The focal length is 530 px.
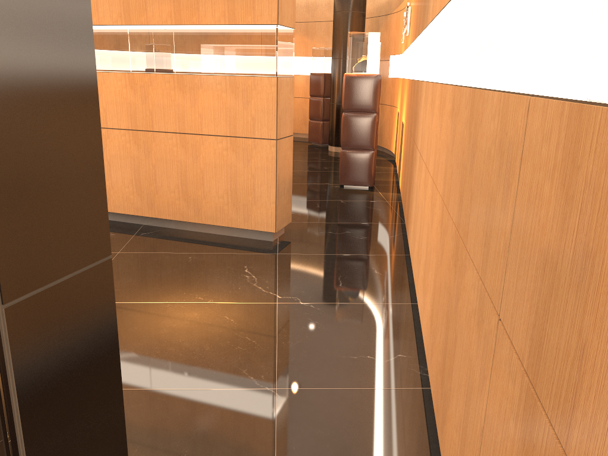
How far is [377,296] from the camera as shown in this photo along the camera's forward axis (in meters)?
3.67

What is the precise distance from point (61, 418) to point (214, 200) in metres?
3.46

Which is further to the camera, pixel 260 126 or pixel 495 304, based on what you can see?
pixel 260 126

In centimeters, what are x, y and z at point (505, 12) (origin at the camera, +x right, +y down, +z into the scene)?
(54, -58, 142)

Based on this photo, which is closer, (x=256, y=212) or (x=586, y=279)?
(x=586, y=279)

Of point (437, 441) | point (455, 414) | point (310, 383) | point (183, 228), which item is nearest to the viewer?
point (455, 414)

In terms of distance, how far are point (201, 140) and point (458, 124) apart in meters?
3.05

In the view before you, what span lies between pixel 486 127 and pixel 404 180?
14.0ft

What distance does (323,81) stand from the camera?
35.7 ft

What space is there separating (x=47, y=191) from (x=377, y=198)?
5.54m

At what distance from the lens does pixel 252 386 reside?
259 centimetres

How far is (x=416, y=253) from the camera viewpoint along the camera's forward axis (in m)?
3.65

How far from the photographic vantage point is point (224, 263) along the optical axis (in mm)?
4236

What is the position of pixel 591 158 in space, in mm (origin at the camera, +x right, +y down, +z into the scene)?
(422, -102, 775)

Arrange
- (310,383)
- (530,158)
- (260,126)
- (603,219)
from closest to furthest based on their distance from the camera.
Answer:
(603,219) → (530,158) → (310,383) → (260,126)

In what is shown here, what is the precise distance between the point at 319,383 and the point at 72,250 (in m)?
1.55

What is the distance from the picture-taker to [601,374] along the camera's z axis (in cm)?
70

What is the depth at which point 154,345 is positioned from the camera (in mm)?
2948

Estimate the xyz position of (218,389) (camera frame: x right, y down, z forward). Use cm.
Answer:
(-41, 78, 256)

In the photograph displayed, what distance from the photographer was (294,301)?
355 cm

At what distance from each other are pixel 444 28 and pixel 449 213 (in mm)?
1211

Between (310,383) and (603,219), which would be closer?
(603,219)

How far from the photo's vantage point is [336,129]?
10355mm
